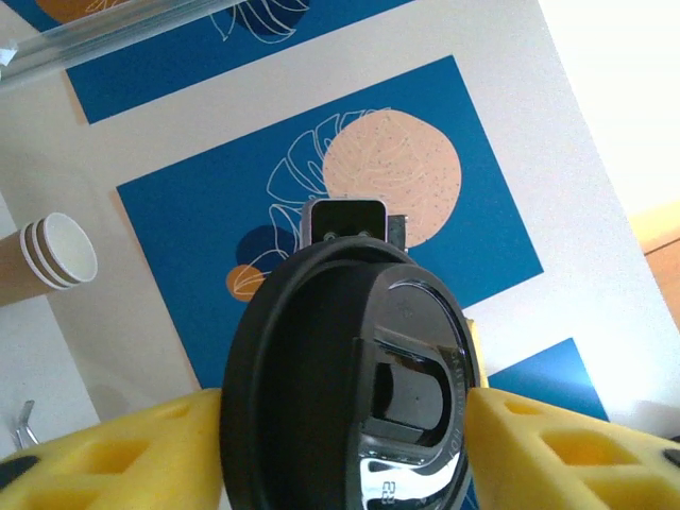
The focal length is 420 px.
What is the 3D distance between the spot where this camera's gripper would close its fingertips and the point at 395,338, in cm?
1.9

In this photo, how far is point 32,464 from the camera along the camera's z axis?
0.203 ft

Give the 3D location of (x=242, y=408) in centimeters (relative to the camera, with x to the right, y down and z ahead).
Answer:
(-1.8, 2.8, 7.5)

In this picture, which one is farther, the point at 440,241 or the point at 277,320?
the point at 440,241

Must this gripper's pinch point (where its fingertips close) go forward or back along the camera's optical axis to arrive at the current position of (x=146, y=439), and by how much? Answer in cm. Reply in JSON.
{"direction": "back", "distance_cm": 2.2}

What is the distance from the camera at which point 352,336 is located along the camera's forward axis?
0.081 meters

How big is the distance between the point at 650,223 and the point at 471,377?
2.930ft

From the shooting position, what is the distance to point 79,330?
0.663 metres

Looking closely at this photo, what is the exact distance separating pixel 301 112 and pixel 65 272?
431mm

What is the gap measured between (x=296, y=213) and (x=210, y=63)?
0.952 feet

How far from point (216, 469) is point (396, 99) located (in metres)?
0.720

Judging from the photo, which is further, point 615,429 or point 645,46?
point 645,46

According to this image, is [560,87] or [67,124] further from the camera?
[560,87]

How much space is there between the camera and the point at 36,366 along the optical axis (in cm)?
52.3

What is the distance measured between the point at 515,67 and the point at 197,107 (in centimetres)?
56.2

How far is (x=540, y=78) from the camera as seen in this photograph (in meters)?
0.746

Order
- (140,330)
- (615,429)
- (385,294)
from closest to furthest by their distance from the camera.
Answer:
(615,429)
(385,294)
(140,330)

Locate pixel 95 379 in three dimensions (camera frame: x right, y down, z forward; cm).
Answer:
(-39.3, 20.1, 66.2)

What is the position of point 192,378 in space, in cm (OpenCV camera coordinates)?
(-24.1, 20.3, 67.9)

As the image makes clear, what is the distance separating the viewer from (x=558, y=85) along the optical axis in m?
0.749

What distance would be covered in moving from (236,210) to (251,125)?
0.145 m

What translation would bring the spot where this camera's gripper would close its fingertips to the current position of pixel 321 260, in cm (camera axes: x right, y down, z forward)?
(-0.6, -3.3, 0.5)

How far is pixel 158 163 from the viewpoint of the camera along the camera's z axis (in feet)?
2.251

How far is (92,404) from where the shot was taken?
0.660 meters

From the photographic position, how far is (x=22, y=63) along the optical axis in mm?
650

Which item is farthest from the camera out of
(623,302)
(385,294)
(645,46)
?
(645,46)

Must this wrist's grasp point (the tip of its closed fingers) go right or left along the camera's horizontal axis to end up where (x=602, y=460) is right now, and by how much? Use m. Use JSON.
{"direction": "right", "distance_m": 0.041}
